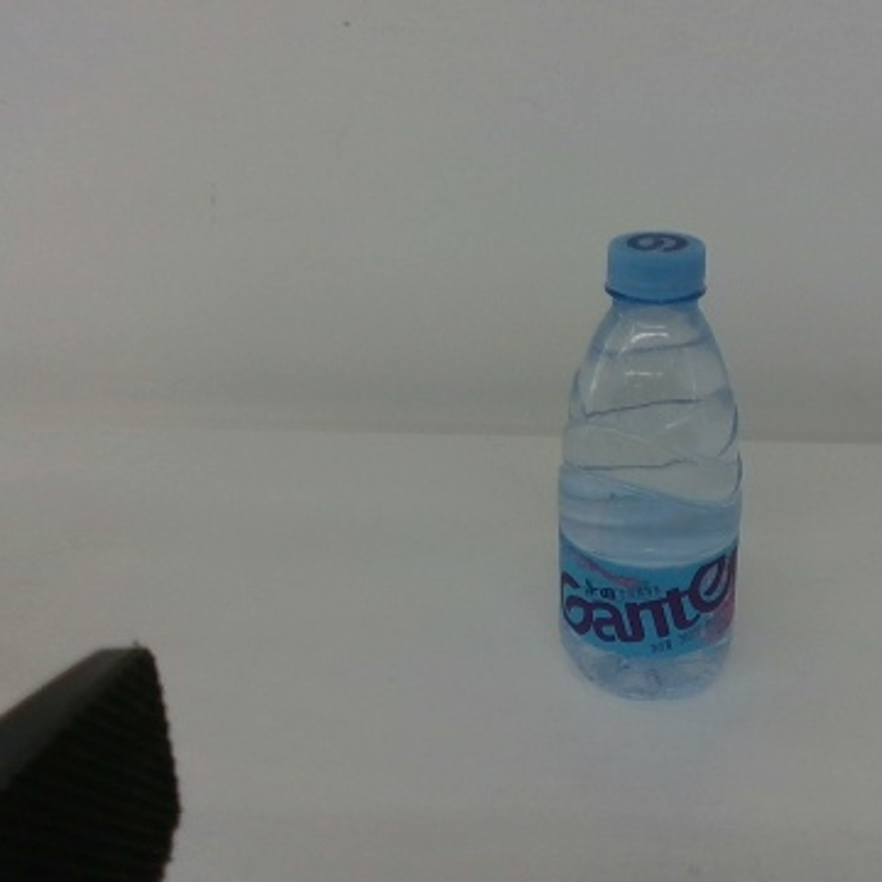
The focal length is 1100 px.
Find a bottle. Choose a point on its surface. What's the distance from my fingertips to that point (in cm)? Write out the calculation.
Where the fingertips would meet: at (592, 745), depth: about 11.9 cm
Bottle: at (652, 466), depth: about 34.8 cm
Ahead = object depth - fingertip depth = 34.8 - 11.9 = 22.9 cm
Right of the fingertips: about 3.3 cm
Down from the fingertips: about -2.6 cm
Total distance = sqrt(ahead^2 + right^2 + down^2) = sqrt(22.9^2 + 3.3^2 + (-2.6)^2) = 23.3 cm
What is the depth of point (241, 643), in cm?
43.8
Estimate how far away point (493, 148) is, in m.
0.59
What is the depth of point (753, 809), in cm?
35.3
